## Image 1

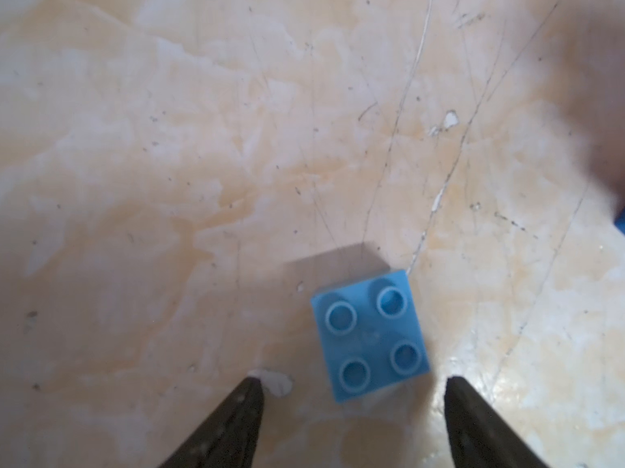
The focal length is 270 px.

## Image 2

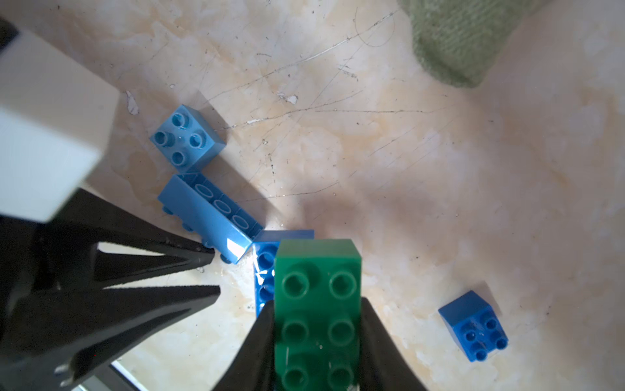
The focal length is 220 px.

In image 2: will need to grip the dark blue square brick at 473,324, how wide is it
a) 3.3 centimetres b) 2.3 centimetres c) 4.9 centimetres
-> a) 3.3 centimetres
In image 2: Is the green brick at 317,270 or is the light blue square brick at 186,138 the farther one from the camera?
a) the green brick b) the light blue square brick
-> b) the light blue square brick
